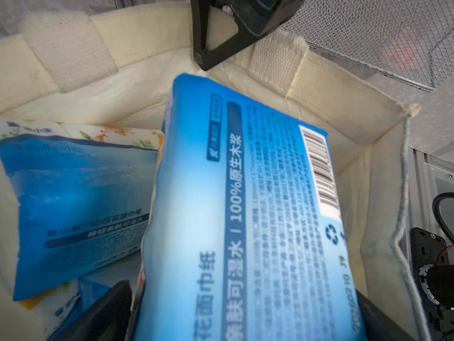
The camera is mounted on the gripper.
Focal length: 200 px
Quick one: fingertip distance to the blue-and-white tissue pack at (251, 292)?
[a] 37 mm
[b] 78 mm
a
